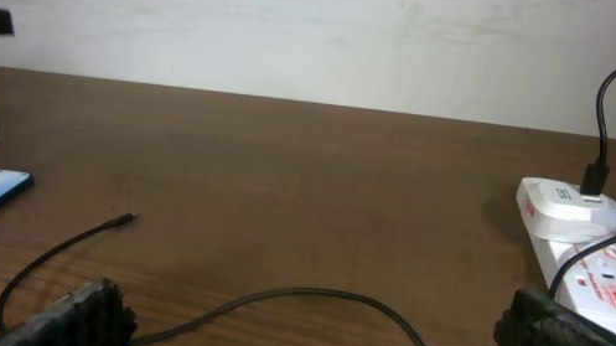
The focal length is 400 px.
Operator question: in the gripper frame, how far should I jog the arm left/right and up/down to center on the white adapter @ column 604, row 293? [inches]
8.0 in to the right; 5.4 in down.
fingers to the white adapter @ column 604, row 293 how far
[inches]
11.3 in.
